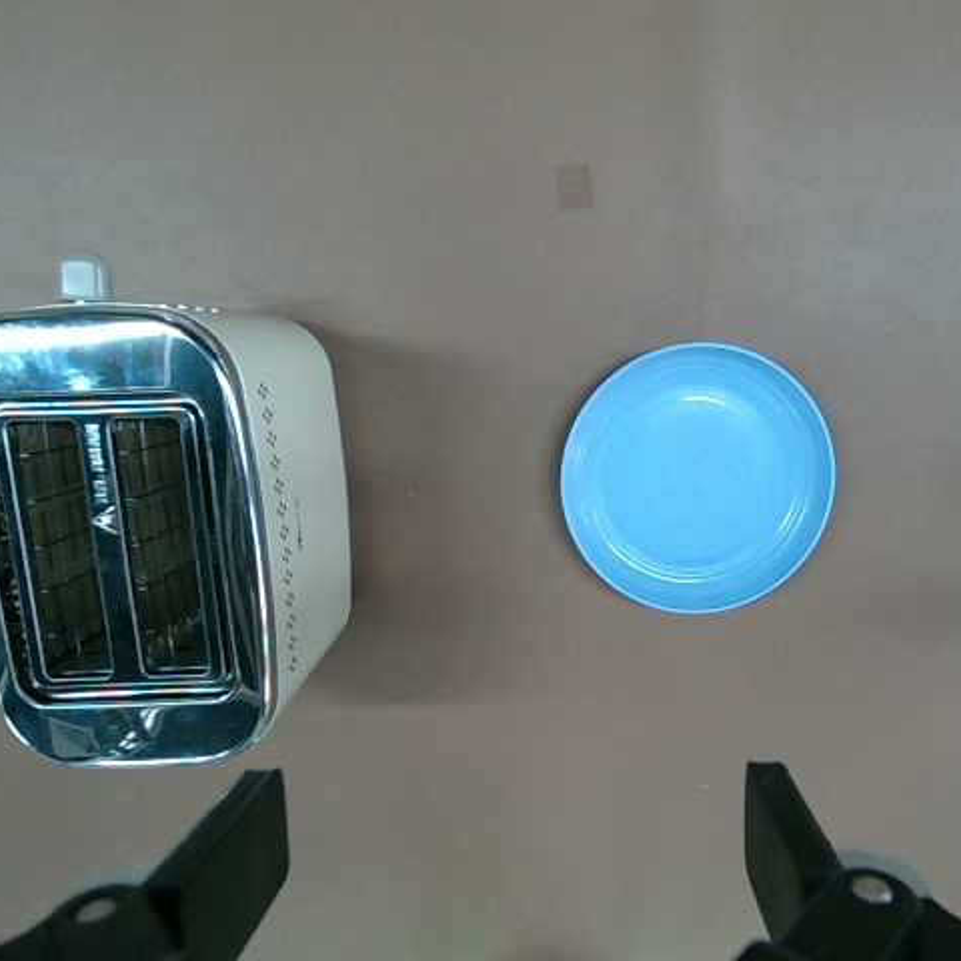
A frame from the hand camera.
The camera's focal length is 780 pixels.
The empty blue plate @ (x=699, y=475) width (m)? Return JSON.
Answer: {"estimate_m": 0.201}
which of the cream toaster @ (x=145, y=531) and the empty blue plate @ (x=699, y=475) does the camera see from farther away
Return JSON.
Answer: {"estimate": "empty blue plate"}
